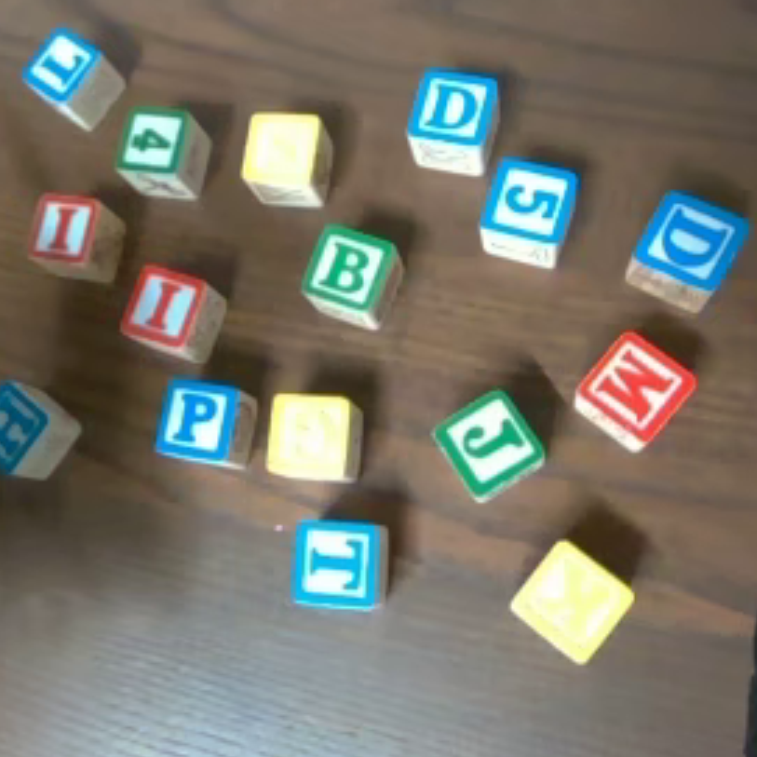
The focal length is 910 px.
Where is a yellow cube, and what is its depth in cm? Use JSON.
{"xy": [574, 601], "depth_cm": 30.6}
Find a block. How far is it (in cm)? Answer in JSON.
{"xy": [629, 395], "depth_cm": 31.5}
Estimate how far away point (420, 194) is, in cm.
38.7
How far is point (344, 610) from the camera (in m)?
0.328
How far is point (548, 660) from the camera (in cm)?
33.1
